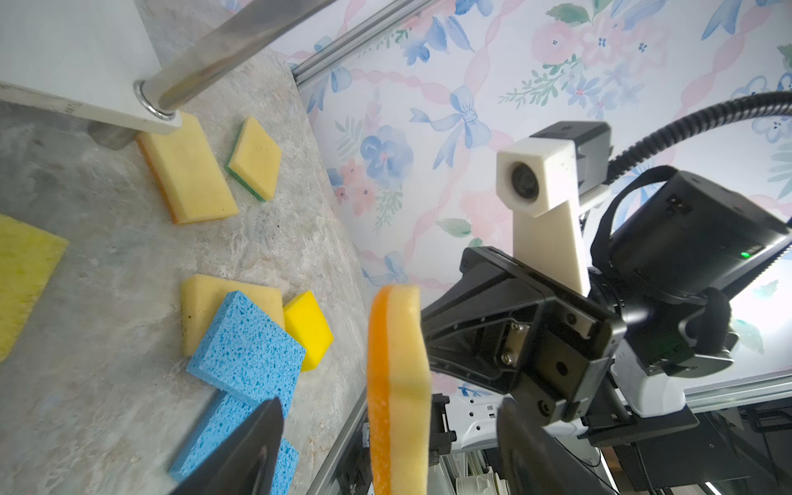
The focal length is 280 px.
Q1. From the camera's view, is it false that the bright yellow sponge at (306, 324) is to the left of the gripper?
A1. No

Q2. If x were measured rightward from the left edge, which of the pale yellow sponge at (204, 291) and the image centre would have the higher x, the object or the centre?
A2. The centre

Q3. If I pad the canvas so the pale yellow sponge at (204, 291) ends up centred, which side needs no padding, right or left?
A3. Right

